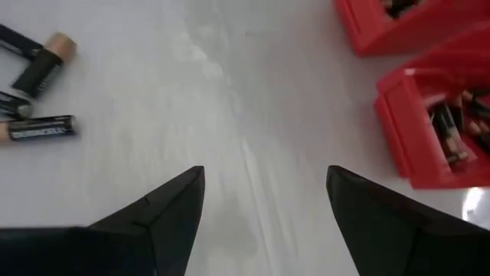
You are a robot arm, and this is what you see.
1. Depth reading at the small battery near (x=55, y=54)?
169 millimetres
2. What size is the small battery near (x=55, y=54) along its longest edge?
48 millimetres
